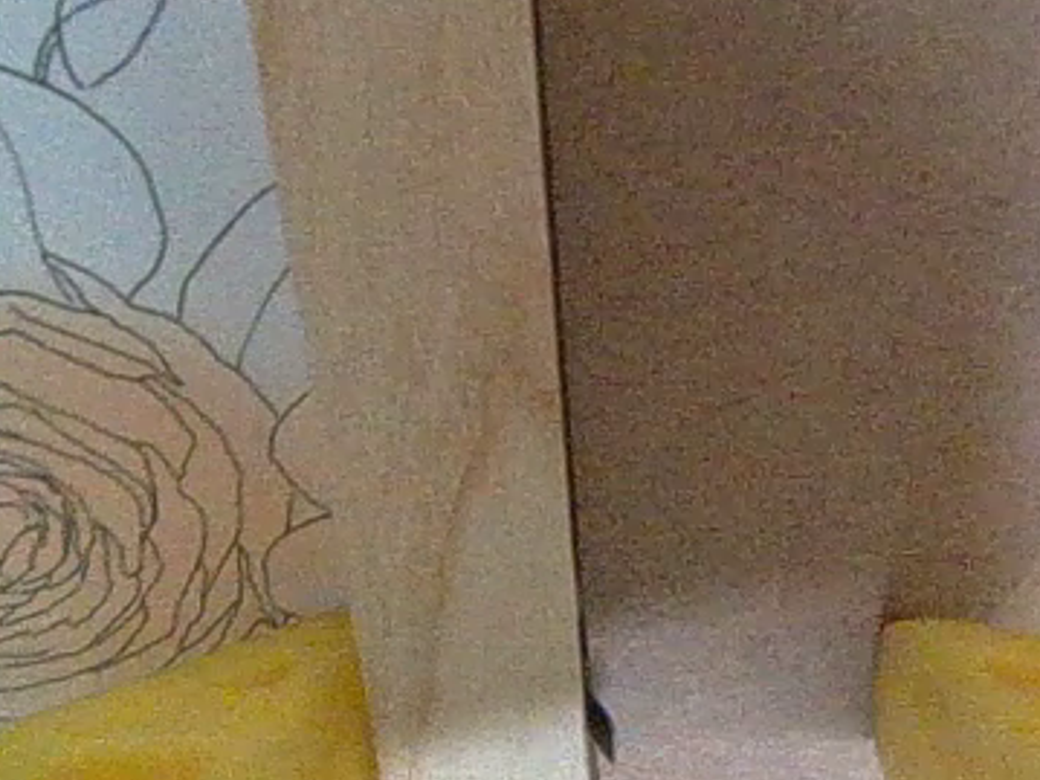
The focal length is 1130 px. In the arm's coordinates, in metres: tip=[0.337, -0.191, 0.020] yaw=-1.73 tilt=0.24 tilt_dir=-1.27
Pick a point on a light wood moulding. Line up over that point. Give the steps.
Light wood moulding: at (404, 276)
Where the gripper would land: (685, 634)
Offset right in the picture: about -0.019 m
Offset up in the picture: about 0.039 m
Picture right, in the arm's axes = (cos(yaw), sin(yaw)) = (cos(-1.73), sin(-1.73)) = (-0.159, -0.987)
Picture up, in the arm's axes = (-sin(yaw), cos(yaw)) = (0.987, -0.159)
Move = offset right * picture right + offset up * picture up = -0.019 * (-0.159, -0.987) + 0.039 * (0.987, -0.159) = (0.042, 0.013) m
Goal = tip + move = (0.337, -0.191) + (0.042, 0.013) = (0.379, -0.178) m
Distance to move = sqrt(0.042^2 + 0.013^2) = 0.044 m
Lined up before moving (within 0.02 m)? 0.044 >= 0.02, so no
